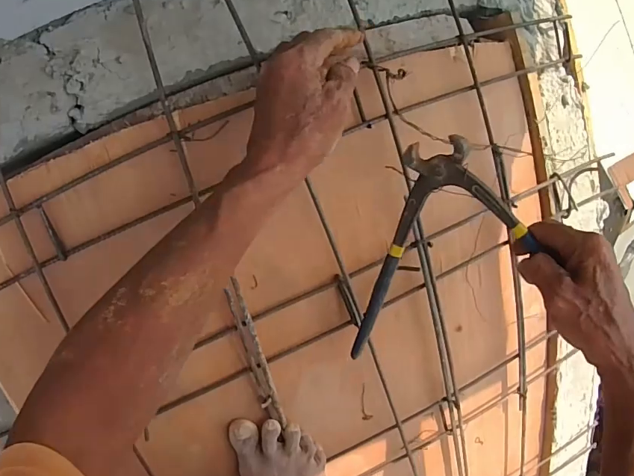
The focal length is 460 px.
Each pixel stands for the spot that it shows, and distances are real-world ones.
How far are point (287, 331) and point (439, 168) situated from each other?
0.216 meters

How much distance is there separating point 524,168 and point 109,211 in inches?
17.83

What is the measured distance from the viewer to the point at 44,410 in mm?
212

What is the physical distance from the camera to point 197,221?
0.916ft

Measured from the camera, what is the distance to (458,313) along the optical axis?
51.3 centimetres

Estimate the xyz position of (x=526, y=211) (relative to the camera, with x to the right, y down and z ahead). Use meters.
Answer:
(0.261, -0.037, 0.525)

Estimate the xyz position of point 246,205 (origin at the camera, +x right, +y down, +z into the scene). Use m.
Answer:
(-0.044, -0.021, 0.287)

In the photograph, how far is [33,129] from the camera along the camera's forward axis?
336 millimetres

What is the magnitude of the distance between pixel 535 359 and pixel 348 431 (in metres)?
0.295

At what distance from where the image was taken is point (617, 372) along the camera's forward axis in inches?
9.96

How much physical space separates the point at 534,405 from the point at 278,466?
0.428 m

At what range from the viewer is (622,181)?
416.1cm

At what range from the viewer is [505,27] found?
459mm

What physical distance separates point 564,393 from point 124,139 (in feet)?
2.201

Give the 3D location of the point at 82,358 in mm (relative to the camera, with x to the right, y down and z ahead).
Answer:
(-131, 66, 226)

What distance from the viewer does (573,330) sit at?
26.9 centimetres

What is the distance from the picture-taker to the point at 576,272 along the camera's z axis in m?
0.275
